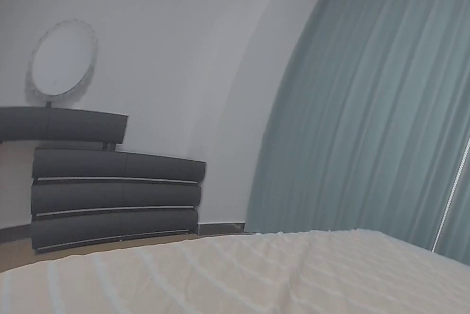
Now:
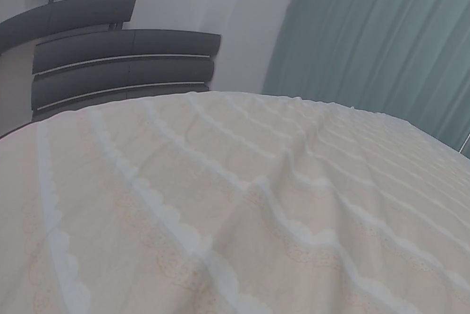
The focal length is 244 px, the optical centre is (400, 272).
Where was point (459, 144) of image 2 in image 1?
[432, 241]
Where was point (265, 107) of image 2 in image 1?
[251, 250]
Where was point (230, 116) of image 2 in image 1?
[221, 266]
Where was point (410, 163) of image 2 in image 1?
[385, 284]
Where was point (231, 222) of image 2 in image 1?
out of view
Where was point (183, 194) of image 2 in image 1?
out of view
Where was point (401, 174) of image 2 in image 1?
[377, 300]
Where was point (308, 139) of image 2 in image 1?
[292, 283]
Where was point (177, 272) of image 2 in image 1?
out of view
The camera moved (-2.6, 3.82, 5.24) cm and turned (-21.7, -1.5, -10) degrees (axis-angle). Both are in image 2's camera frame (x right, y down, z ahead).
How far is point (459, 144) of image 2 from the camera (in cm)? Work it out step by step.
Same point in image 1: (432, 241)
Lens distortion: too large to triangulate
Depth ≈ 136.1 cm
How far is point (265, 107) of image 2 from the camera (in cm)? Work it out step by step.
Same point in image 1: (251, 250)
Lens distortion: too large to triangulate
Depth ≈ 37.9 cm
